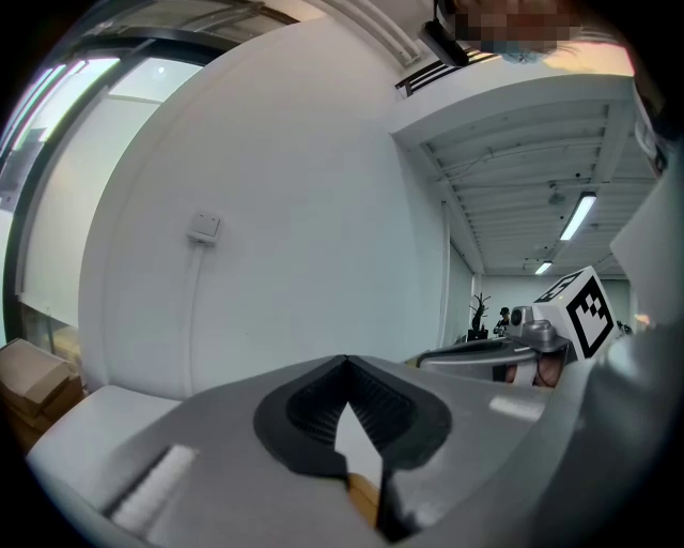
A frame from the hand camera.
Operator: For this image, determine the depth of point (224, 307).
A: 393mm
B: 766mm
Robot: A
Operator: Need to know if point (471, 264) is further from the camera than point (401, 163).
A: No
B: Yes
Robot: B
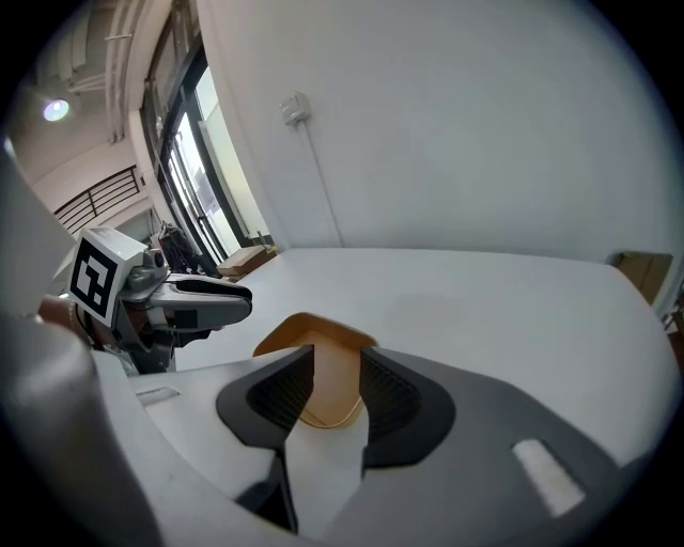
Operator: For this image, determine the depth of point (337, 288).
A: 89mm
B: 229mm
C: 143mm
D: 367mm
Robot: D
Operator: Need to know if point (206, 323) is further from the camera than point (392, 327).
A: No
B: Yes
Robot: A
